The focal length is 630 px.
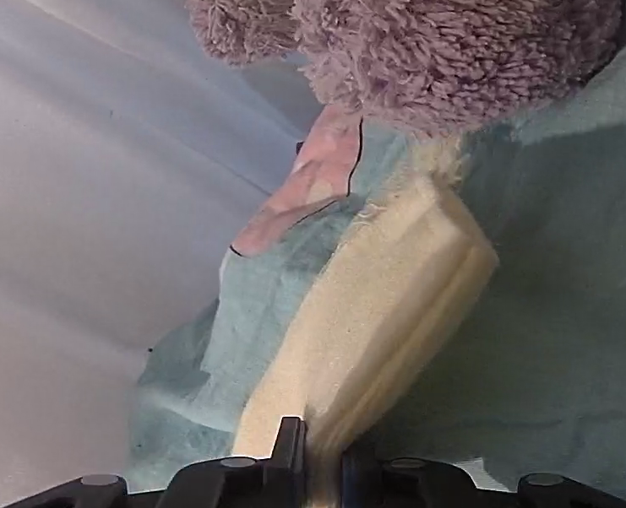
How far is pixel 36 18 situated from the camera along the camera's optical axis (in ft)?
1.26

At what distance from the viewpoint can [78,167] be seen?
412 mm

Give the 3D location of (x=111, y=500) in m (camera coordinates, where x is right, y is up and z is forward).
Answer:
(-0.028, -0.034, 0.080)

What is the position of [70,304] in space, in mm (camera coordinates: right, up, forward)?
(-170, -34, 419)

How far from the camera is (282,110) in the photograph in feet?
1.54

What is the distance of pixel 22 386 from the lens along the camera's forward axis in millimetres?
410

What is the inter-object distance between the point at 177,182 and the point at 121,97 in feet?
0.24

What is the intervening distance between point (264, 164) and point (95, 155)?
125mm

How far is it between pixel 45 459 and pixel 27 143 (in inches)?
9.00

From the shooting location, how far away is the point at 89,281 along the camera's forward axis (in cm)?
42.3

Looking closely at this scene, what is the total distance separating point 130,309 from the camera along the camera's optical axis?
43.6 cm

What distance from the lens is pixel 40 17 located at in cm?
38.5

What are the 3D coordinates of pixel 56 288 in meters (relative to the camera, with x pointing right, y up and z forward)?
(-0.179, -0.022, 0.414)

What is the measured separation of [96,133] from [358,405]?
1.156 ft

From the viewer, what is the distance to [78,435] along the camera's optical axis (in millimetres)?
427

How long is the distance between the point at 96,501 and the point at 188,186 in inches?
14.97

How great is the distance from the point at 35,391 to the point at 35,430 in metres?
0.03

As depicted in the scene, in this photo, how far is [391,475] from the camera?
9.6cm
